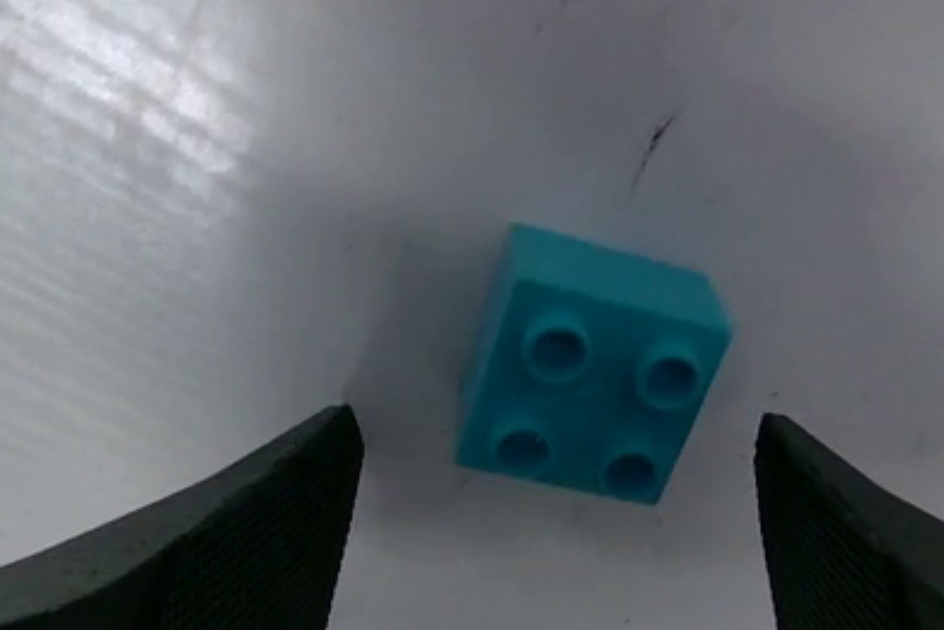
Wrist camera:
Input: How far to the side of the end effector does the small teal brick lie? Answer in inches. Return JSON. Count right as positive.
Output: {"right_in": 0.3}
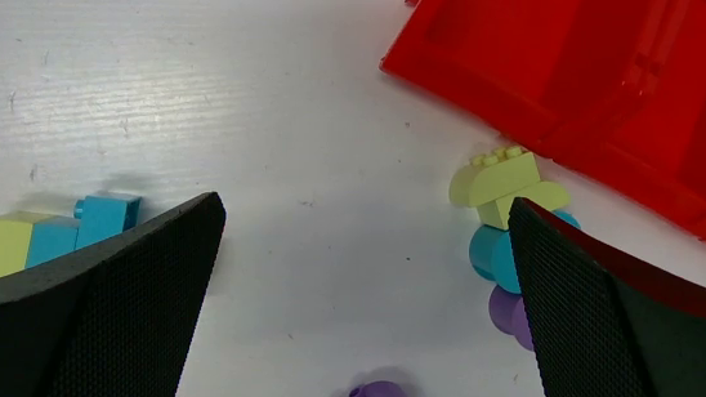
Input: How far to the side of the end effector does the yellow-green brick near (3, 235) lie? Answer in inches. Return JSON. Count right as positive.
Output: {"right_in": -6.7}
